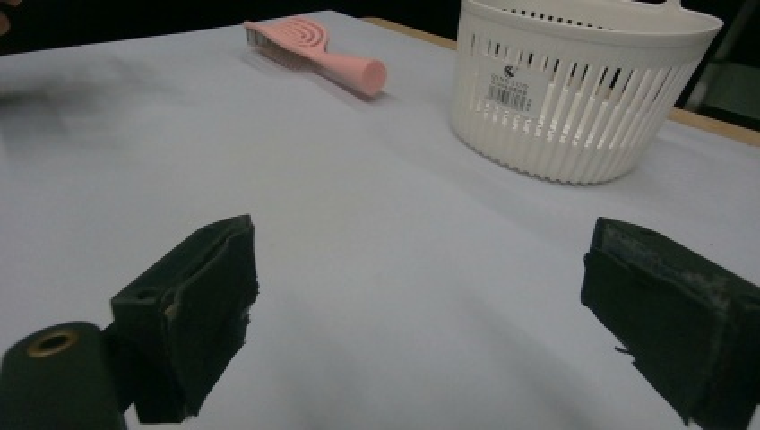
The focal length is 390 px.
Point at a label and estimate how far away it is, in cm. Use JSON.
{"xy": [513, 85], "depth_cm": 24.7}
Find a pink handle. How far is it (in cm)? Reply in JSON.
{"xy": [359, 72], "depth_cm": 35.0}
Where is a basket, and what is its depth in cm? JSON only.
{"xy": [576, 67], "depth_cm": 22.1}
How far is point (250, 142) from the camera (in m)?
0.30
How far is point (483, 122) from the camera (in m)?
0.28
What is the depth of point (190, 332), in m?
0.07
